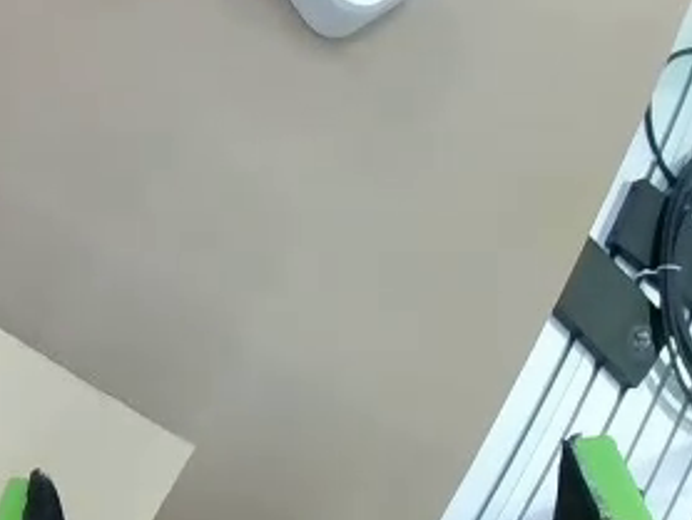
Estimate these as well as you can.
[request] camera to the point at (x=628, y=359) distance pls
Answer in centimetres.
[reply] It's roughly 58.9 cm from the lens.
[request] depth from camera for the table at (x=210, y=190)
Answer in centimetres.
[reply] Around 39.1 cm.
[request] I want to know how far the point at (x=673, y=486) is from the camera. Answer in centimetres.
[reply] Roughly 59.9 cm.
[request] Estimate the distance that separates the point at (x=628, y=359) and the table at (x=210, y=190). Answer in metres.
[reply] I get 0.335 m.
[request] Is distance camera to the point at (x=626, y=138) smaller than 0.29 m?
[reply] nope
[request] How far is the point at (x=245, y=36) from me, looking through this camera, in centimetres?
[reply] Approximately 40.6 cm.
